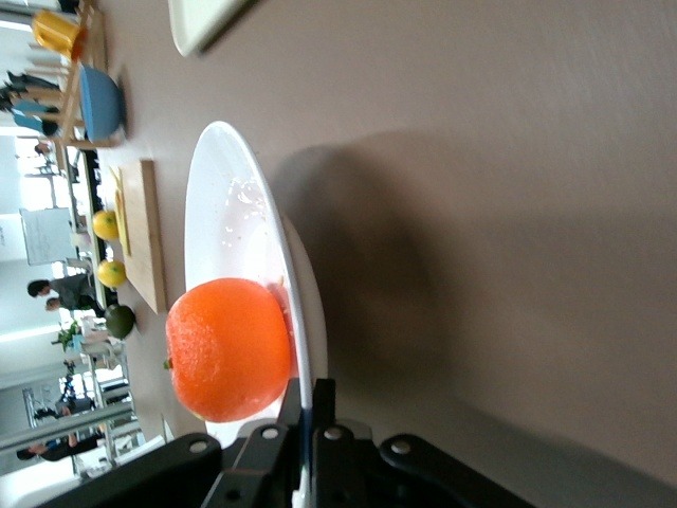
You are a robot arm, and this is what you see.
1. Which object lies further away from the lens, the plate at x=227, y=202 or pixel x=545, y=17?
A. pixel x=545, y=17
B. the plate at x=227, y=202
B.
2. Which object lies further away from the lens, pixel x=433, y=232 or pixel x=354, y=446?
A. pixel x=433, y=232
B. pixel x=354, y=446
A.
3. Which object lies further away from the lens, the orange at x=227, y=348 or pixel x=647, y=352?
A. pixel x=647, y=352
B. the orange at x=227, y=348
B.
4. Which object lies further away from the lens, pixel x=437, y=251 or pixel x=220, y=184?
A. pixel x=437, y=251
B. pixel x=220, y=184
B.
